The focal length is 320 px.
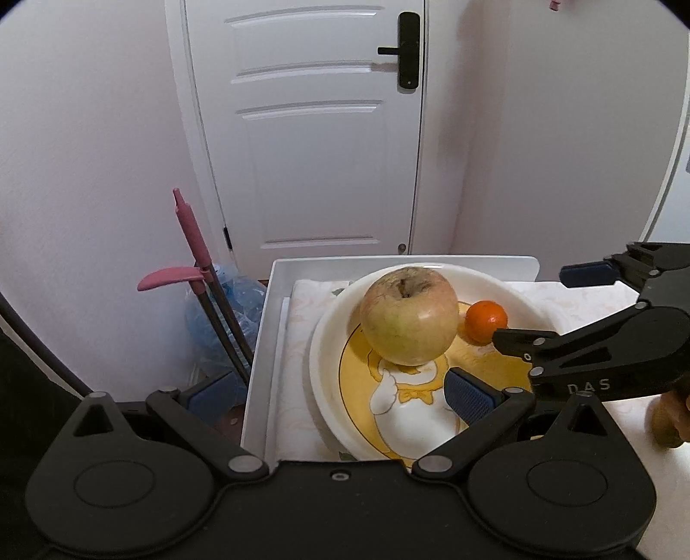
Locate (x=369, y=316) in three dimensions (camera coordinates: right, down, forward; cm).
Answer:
(2.0, 1.2, 21.6)

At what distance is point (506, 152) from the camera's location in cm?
77.0

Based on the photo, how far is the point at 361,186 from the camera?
3.708 feet

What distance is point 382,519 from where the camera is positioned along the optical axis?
46 mm

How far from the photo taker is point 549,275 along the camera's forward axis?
0.649 m

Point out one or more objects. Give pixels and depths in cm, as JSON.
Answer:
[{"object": "plate", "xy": [327, 345], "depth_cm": 23.1}, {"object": "apple", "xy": [410, 314], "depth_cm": 20.1}, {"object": "orange", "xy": [485, 321], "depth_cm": 23.7}, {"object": "blue plastic bag", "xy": [249, 302], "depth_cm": 81.1}, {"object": "tray", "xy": [258, 366], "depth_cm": 20.8}]

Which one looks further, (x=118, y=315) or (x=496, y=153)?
(x=496, y=153)

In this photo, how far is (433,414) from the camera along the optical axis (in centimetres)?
21.1

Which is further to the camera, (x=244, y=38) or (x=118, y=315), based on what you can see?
(x=244, y=38)

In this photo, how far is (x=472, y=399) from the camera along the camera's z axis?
109mm

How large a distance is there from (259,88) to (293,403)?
1.017 m

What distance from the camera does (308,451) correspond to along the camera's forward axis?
192mm

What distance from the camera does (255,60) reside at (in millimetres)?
784

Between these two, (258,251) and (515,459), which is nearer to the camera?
(515,459)

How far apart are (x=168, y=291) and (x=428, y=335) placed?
89.4 centimetres

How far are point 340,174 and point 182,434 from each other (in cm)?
113.4

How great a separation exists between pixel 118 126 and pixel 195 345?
63.8 centimetres

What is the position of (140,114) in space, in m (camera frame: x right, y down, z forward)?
(-0.543, -0.503, 0.644)
